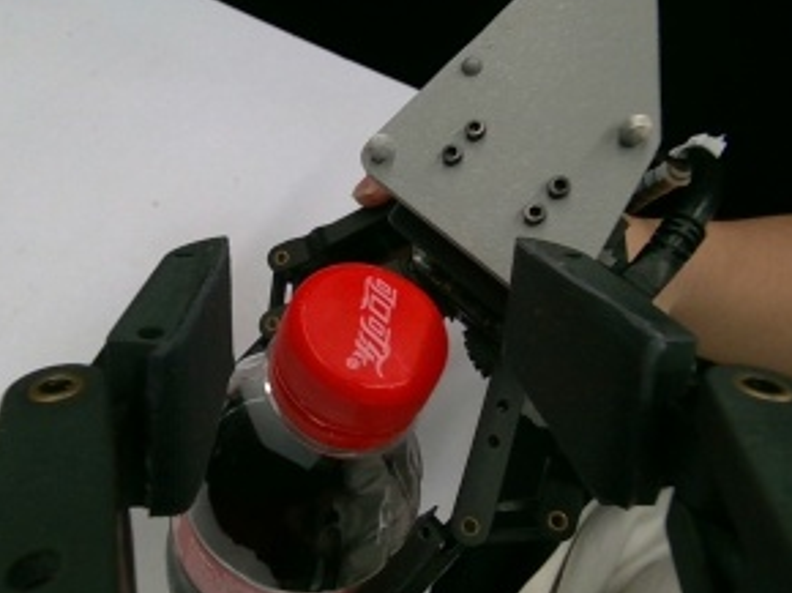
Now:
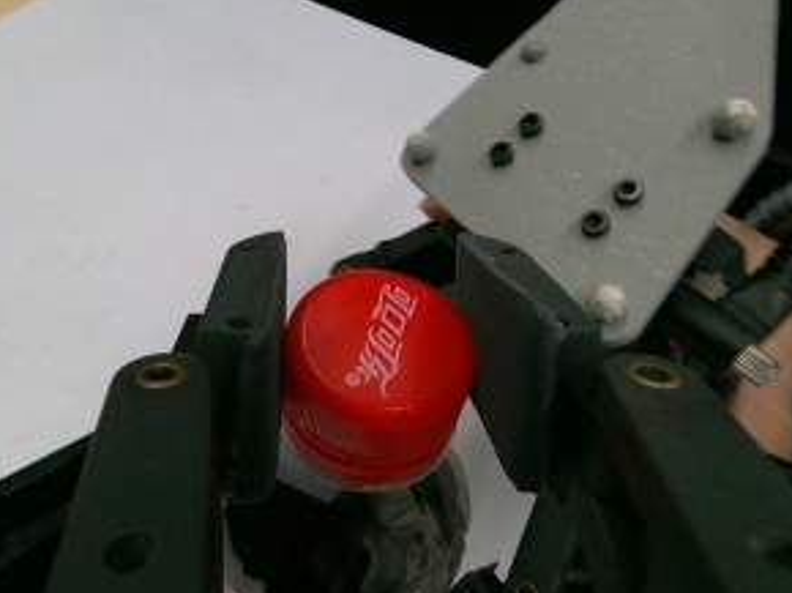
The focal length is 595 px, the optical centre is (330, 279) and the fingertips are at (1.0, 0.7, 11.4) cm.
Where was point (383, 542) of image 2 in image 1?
[352, 507]
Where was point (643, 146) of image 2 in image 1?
[567, 150]
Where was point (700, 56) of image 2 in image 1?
[605, 76]
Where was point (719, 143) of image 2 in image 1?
[624, 148]
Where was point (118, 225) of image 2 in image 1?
[27, 221]
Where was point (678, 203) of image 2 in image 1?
[597, 196]
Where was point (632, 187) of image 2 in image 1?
[562, 184]
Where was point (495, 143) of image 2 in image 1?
[446, 145]
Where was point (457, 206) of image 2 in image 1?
[416, 199]
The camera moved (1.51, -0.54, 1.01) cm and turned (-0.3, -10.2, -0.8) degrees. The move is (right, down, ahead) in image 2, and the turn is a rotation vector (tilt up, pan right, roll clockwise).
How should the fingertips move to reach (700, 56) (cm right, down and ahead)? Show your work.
Same point in image 1: (605, 76)
Lens distortion: small
With the camera's turn undone = (605, 76) rotated by (0.3, 10.2, 0.8) degrees = (751, 55)
Shift in x = 751 - 700 = 51 px
Pixels from centre = 751 - 330 = 421 px
Depth = (focal length * move right - pixels from centre * move ahead) / shift = (595 * 1.51 - 421 * 1.01) / 51 = (898.45 - 425.21) / 51 = 473.24 / 51 = 9.3 cm
Right of the camera = (x - centre x) * depth / focal length = (700 - 330) * 9.3 / 595 = 5.8 cm
Down from the camera = (y - centre y) * depth / focal length = (56 - 279) * 9.3 / 595 = -3.5 cm
From the fingertips = (right, down, depth) - fingertips = (5.8, -3.5, 9.3) - (1.0, 0.7, 11.4) = (4.8, -4.2, -2.1) cm
Is that point where the fingertips would close? no
